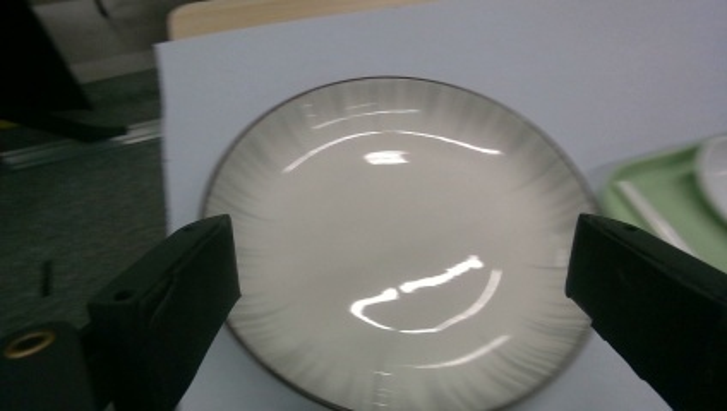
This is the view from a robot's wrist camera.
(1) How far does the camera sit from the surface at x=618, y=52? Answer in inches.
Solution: roughly 11.6 in
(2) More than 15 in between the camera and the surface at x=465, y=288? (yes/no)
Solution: no
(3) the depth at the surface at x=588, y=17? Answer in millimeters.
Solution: roughly 323 mm
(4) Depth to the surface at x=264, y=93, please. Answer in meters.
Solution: roughly 0.257 m
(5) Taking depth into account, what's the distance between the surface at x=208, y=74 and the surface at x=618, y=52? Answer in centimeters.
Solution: roughly 31.9 cm
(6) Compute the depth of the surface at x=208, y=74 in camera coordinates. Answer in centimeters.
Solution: roughly 27.0 cm
